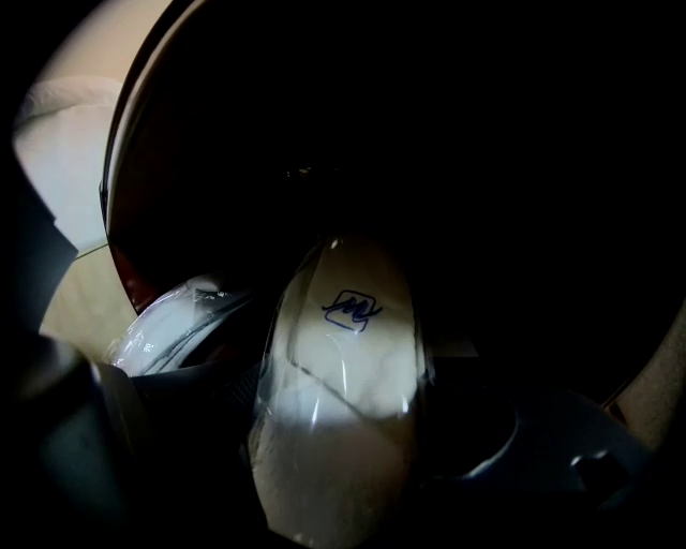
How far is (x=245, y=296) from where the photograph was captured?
219mm

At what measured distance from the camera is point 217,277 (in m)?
0.187

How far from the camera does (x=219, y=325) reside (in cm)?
18.5

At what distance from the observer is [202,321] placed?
0.532 feet

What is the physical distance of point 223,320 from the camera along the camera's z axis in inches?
7.50

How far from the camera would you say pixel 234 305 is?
0.202 meters

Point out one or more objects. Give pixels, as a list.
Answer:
- logo slipper (344, 365)
